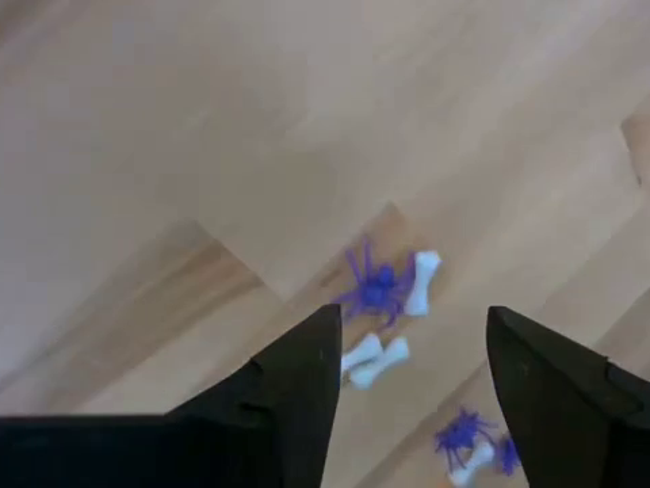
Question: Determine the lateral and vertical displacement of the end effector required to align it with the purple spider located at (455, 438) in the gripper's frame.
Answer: Move 1.0 in to the right and 3.7 in down.

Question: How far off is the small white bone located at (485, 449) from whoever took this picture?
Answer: Close to 8.3 in.

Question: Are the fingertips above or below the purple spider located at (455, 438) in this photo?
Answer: The fingertips appear above the purple spider located at (455, 438) in the photo.

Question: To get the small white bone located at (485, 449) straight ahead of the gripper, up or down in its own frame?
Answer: Shift down.

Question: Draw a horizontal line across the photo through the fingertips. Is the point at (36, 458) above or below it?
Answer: In the photo, the point at (36, 458) is below the fingertips.

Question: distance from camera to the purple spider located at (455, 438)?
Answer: It's roughly 7.8 in from the lens.

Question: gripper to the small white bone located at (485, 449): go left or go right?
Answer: Should be right.

